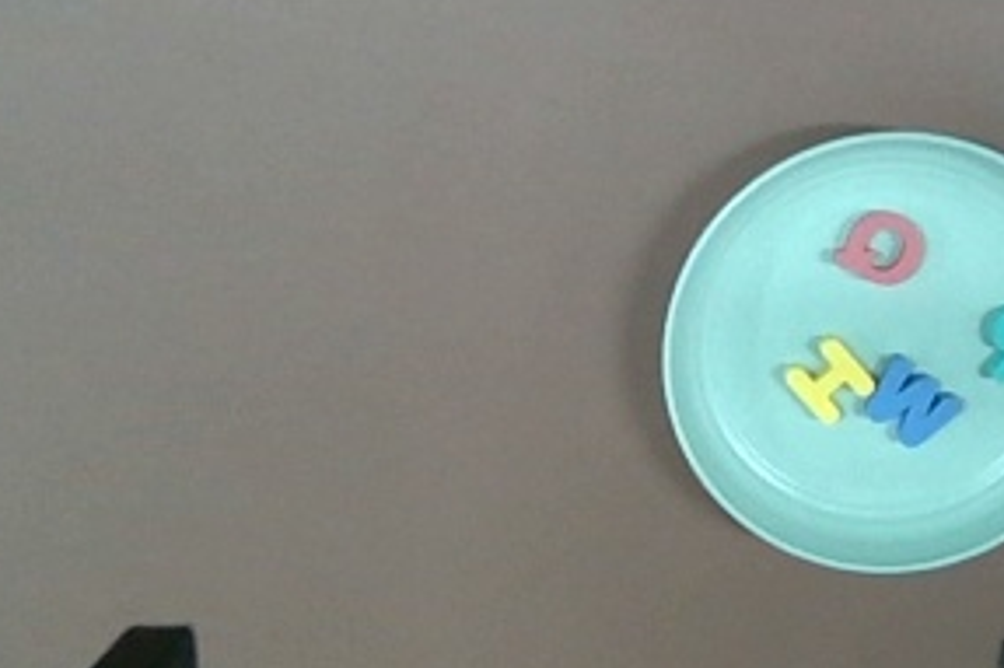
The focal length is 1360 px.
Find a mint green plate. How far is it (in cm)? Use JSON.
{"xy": [841, 494], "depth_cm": 61.9}
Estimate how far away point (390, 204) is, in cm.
59.9
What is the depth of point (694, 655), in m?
0.64
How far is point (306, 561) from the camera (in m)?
0.63
